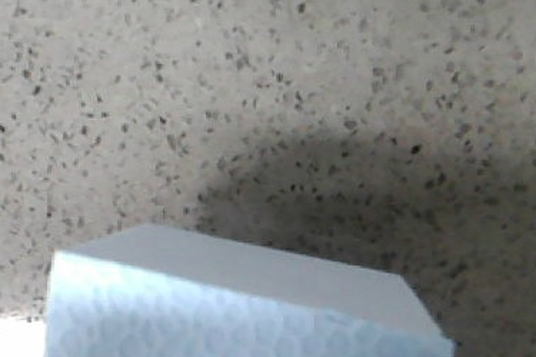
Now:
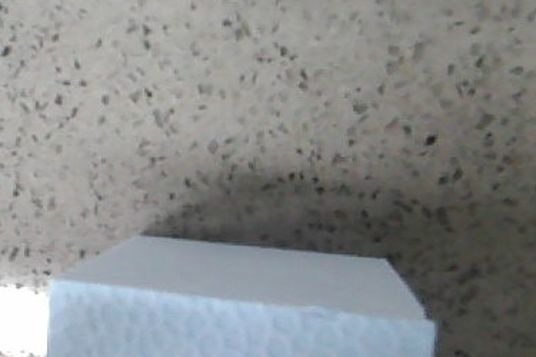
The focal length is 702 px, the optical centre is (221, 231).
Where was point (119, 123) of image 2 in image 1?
[137, 148]
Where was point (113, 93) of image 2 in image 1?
[131, 122]
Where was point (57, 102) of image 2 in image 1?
[83, 132]
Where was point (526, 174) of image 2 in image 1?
[504, 176]
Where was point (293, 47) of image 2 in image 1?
[288, 74]
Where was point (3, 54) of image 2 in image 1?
[34, 93]
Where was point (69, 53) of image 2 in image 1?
[91, 89]
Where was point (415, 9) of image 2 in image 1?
[394, 34]
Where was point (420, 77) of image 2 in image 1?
[403, 94]
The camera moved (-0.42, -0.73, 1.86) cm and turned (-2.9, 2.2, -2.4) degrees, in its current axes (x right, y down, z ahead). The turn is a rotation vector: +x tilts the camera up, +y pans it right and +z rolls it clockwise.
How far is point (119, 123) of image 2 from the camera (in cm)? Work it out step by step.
Match in image 1: (137, 148)
Lens distortion: small
With the camera's turn undone = (137, 148) rotated by (2.9, -2.2, 2.4) degrees = (113, 107)
Parallax in y = 107 - 123 = -16 px
Pixels from centre = 107 - 231 = -124 px
Depth = (focal length · move down - pixels from centre · move ahead) / parallax = (702 · (-0.73) - (-124) · 1.86) / (-16) = (-512.46 - (-230.64)) / (-16) = -281.82 / (-16) = 17.6 cm
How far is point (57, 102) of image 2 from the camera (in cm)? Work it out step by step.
Match in image 1: (83, 132)
Lens distortion: small
With the camera's turn undone = (83, 132) rotated by (2.9, -2.2, 2.4) degrees = (59, 88)
Parallax in y = 88 - 102 = -14 px
Pixels from centre = 88 - 231 = -143 px
Depth = (focal length · move down - pixels from centre · move ahead) / parallax = (702 · (-0.73) - (-143) · 1.86) / (-14) = (-512.46 - (-265.98)) / (-14) = -246.48 / (-14) = 17.6 cm
